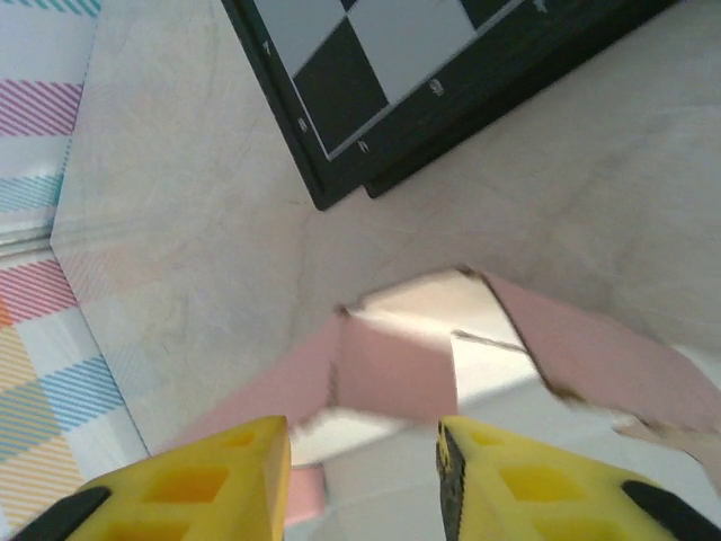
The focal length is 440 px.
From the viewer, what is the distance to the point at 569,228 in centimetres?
17.7

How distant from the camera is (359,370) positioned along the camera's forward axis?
3.94 inches

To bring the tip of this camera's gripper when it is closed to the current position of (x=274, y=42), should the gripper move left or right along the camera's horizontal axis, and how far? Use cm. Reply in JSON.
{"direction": "left", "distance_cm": 3.8}

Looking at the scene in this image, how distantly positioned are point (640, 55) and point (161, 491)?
184 mm

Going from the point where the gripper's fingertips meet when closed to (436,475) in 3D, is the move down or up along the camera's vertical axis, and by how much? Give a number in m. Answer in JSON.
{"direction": "down", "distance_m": 0.087}

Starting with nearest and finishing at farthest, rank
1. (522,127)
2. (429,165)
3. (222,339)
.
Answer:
(522,127) < (429,165) < (222,339)

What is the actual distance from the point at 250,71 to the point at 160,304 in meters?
0.28

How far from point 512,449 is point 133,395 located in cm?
63.4

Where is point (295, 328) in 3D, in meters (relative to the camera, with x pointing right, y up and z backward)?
(-0.042, -0.040, -0.316)

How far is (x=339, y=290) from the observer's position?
275 millimetres

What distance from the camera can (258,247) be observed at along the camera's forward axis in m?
0.32

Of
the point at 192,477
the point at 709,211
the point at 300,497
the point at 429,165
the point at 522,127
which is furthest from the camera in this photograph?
the point at 300,497

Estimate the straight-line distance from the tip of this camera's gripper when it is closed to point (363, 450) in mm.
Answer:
228

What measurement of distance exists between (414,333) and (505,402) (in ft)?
0.42

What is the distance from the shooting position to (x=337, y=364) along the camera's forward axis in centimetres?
9.8

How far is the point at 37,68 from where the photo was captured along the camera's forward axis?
0.42 metres

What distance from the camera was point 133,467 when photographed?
7.0cm

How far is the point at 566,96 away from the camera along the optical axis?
0.542 feet

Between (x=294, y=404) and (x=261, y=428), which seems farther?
(x=294, y=404)

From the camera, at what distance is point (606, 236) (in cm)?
16.9

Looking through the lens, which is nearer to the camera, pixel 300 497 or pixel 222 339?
pixel 300 497

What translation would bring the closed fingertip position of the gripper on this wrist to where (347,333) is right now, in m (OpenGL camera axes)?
(-0.003, 0.021, -0.012)

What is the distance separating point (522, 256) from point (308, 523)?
30.3 centimetres

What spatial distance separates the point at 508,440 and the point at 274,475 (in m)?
0.04

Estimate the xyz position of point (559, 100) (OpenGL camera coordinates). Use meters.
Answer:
(0.078, 0.065, -0.167)

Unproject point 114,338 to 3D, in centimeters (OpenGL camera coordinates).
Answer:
(-32.3, -8.9, -58.9)

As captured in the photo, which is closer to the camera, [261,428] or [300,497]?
[261,428]
